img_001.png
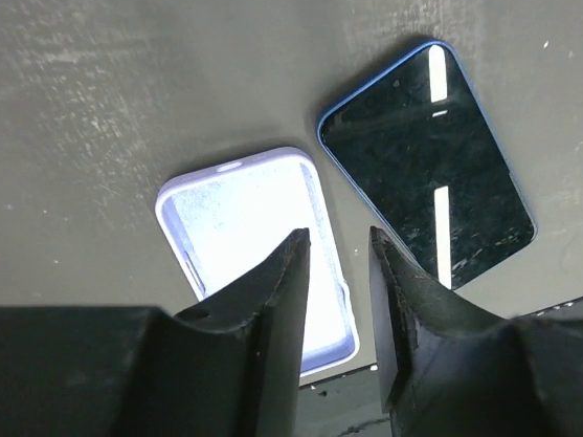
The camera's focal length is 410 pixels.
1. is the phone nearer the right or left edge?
right
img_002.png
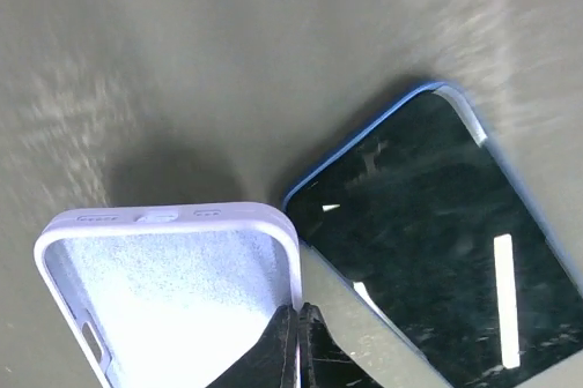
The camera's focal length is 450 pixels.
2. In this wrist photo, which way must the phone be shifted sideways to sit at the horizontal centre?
left
